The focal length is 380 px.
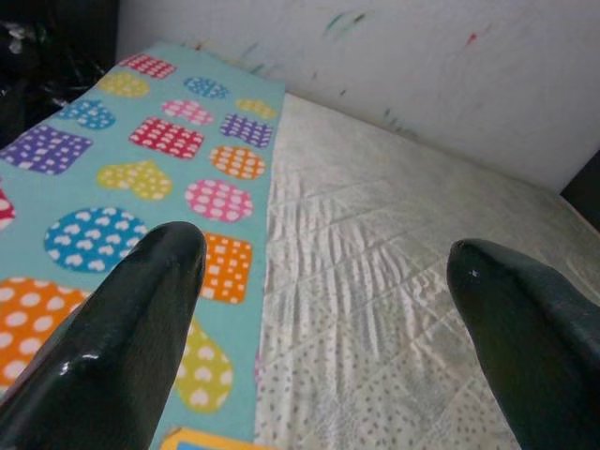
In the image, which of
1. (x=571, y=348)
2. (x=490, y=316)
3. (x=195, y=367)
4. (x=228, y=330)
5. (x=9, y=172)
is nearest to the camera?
(x=571, y=348)

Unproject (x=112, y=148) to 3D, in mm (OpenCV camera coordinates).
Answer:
(-369, -143, 728)

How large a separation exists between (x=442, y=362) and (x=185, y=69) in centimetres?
103.6

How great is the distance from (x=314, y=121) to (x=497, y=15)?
0.707m

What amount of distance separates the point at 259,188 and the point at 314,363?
1.325 feet

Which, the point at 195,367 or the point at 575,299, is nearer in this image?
the point at 575,299

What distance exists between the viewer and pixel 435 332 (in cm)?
66.9

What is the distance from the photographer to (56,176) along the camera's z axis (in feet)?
2.034

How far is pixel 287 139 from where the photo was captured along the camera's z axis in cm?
105.5

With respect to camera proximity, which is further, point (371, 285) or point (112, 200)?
point (371, 285)

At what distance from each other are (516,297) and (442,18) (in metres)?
1.448

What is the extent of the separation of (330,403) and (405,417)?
0.359 ft

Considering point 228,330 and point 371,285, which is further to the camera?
point 371,285

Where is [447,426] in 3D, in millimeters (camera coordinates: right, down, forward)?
(198, 281, 527)

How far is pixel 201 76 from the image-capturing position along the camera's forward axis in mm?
1146

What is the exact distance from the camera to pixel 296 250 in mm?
703

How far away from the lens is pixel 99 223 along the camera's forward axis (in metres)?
0.579

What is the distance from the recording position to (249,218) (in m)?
0.720

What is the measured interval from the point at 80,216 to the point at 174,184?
18.1 cm

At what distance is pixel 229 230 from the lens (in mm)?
675

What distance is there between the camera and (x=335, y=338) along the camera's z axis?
57.6 centimetres

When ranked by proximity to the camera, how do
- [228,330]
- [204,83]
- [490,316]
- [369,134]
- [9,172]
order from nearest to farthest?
[490,316] < [228,330] < [9,172] < [204,83] < [369,134]

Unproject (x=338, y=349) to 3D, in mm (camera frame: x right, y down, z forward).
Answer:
(50, 186, 563)
